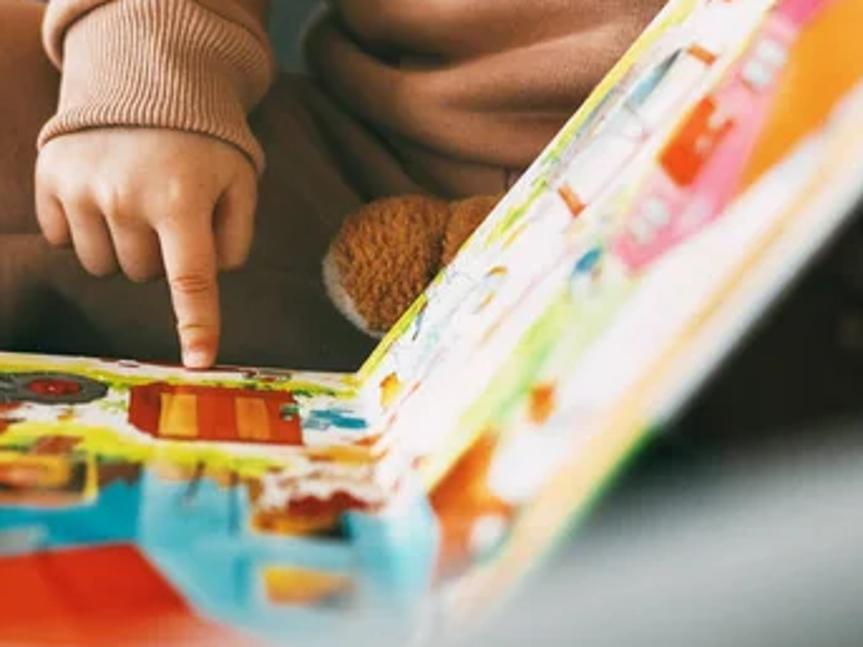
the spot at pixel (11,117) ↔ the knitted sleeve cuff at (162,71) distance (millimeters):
64
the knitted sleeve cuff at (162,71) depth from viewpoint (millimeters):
760
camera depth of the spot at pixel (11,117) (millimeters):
801
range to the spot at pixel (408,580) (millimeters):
569
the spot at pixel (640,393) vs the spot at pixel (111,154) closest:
spot at pixel (640,393)
